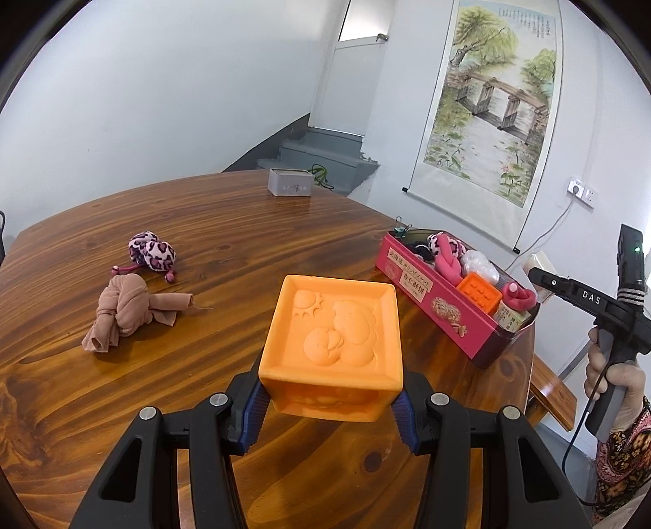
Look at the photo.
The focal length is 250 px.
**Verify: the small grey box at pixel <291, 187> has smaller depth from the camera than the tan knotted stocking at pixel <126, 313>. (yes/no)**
No

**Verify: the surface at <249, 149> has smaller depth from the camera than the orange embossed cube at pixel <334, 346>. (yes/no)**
No

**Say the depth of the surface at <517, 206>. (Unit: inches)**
37.8 inches

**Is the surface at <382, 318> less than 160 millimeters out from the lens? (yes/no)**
Yes

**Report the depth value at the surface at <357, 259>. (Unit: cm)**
40.8 centimeters

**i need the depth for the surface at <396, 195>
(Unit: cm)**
151.9 centimeters

